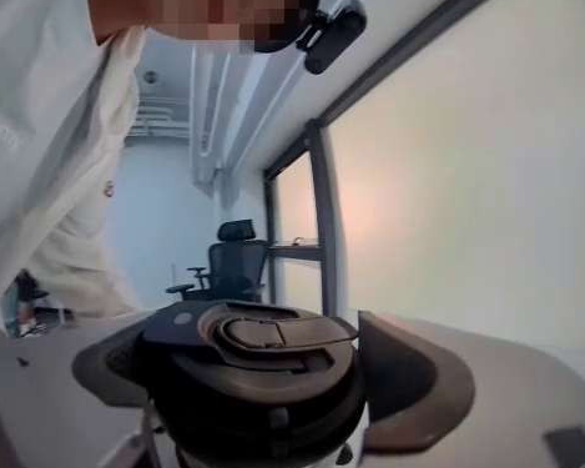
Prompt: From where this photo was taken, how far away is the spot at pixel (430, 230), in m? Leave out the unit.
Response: 0.724

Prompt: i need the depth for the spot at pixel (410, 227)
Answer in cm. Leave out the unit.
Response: 80.4

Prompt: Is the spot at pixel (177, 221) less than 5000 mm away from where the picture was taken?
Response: yep

